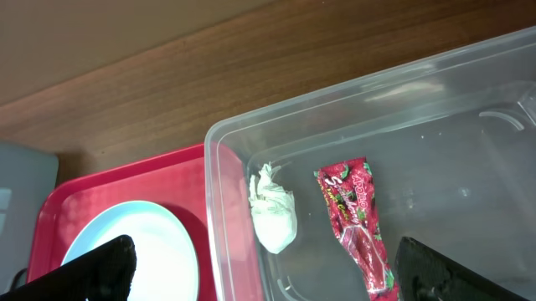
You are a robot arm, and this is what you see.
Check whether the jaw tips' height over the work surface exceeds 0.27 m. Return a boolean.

false

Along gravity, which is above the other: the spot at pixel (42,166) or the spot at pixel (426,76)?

the spot at pixel (426,76)

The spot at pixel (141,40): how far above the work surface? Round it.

~0.02 m

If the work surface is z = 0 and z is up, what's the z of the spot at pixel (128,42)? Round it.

~0.02 m

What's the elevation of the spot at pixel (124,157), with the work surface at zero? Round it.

~0.00 m

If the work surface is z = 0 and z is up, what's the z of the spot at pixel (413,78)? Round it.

~0.09 m

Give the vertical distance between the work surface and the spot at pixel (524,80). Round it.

~0.03 m

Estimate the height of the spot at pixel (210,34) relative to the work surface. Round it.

~0.00 m

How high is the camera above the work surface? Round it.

~0.30 m

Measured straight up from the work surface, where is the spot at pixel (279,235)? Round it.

~0.04 m

